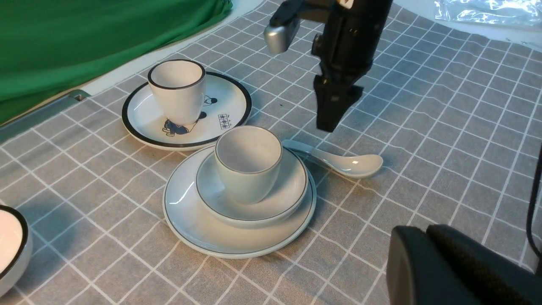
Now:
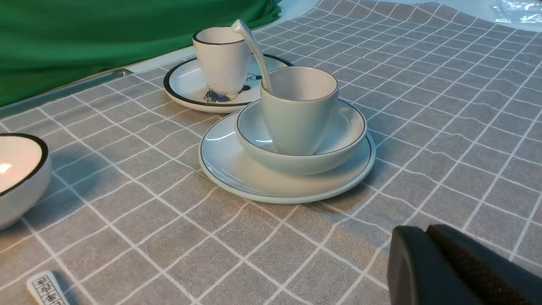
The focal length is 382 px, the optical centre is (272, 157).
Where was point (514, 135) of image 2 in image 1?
[433, 165]
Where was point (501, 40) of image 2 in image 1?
[437, 45]
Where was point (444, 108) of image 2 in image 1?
[378, 134]
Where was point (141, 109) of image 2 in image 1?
[103, 145]
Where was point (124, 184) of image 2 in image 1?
[98, 238]
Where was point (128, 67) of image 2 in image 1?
[83, 88]
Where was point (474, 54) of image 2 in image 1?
[411, 64]
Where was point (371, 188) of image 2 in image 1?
[312, 230]
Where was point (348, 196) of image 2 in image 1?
[293, 240]
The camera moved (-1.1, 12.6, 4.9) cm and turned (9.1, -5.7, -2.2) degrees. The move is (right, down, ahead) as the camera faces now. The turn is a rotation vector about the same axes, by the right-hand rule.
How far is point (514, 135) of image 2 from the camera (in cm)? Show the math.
Same point in image 1: (433, 165)
Lens distortion: small
Without the rotation = (433, 165) rotated by (-9.1, 5.7, 2.2) degrees = (482, 236)
Disparity in y = 236 - 135 = 101 px
Pixels from centre = 236 - 157 = 79 px
Depth = (focal length × move down - pixels from centre × move ahead) / disparity = (382 × 12.6 - 79 × 4.9) / 101 = (4813.2 - 387.1) / 101 = 4426.1 / 101 = 43.8 cm
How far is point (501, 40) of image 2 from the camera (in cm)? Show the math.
Same point in image 1: (437, 45)
Lens distortion: small
Without the rotation = (437, 45) rotated by (-9.1, 5.7, 2.2) degrees = (481, 112)
Disparity in y = 112 - 40 = 72 px
Pixels from centre = 112 - 157 = -45 px
Depth = (focal length × move down - pixels from centre × move ahead) / disparity = (382 × 12.6 - (-45) × 4.9) / 72 = (4813.2 - (-220.5)) / 72 = 5033.7 / 72 = 69.9 cm
